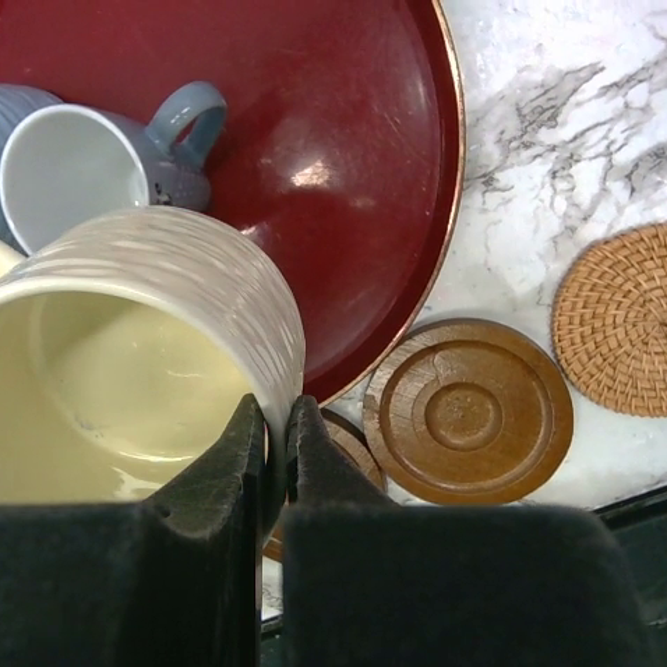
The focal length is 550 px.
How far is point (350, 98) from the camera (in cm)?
26.8
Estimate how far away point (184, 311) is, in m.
0.12
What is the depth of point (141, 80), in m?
0.29
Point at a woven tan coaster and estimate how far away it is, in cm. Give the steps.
Position in the image: (653, 306)
Opposite edges: (651, 226), (651, 416)
Size in pixels = 416 - 226 = 190 px
True size ≈ 9.6 cm
Distance from the camera = focal length * true size / size in pixels = 550 * 9.6 / 190 = 27.8 cm
